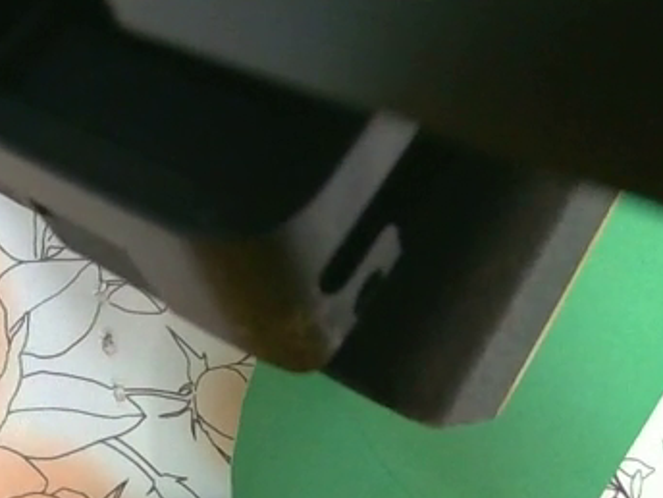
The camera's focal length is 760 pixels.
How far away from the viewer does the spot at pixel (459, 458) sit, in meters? ~0.130 m
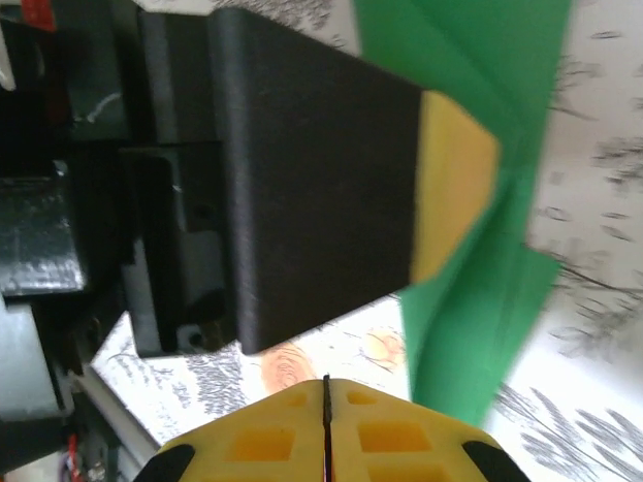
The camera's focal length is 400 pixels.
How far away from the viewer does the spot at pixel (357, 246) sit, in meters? ~0.073 m
